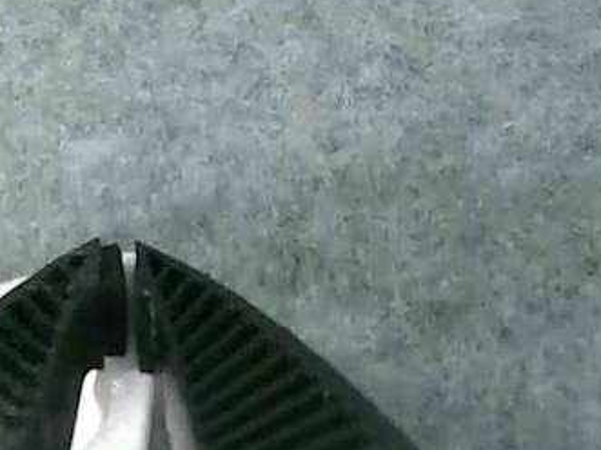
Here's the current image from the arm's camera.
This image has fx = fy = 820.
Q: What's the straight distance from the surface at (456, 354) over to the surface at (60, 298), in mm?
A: About 83 mm.
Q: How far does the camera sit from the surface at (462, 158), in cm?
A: The surface at (462, 158) sits about 17.8 cm away.
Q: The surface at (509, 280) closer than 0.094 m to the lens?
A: No.
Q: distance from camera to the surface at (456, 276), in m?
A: The depth is 0.172 m.
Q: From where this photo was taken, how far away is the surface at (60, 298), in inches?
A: Roughly 4.6 in.
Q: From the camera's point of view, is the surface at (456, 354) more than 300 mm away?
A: No.
